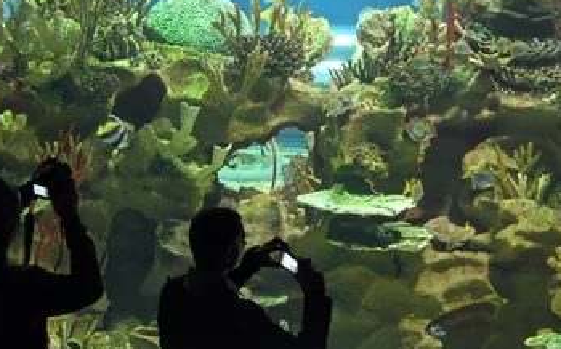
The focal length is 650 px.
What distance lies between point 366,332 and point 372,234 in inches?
45.0

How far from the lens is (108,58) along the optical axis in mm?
7472

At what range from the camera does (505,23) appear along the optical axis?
28.0ft

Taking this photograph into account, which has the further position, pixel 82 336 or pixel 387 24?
pixel 387 24

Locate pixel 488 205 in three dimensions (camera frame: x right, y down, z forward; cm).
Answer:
(238, 36, 773)

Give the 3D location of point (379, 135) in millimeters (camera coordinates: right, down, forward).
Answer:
(1132, -456, 7656)

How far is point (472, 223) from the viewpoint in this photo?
8.02m

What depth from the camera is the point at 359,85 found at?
8067 mm

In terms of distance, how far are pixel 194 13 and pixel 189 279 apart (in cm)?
695

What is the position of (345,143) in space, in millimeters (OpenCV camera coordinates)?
(745, -364, 7648)

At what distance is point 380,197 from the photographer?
7.24 metres

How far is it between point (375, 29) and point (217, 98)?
2484 mm

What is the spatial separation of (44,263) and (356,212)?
3.37m

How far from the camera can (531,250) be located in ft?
24.1

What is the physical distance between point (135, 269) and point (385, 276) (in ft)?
9.85

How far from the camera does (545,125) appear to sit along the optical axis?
7806 mm

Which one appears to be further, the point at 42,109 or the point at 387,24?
the point at 387,24

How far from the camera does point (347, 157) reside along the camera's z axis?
755cm

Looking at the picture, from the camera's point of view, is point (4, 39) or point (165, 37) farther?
point (165, 37)

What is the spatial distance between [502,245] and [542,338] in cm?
111

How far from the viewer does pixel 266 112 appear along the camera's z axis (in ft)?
25.9
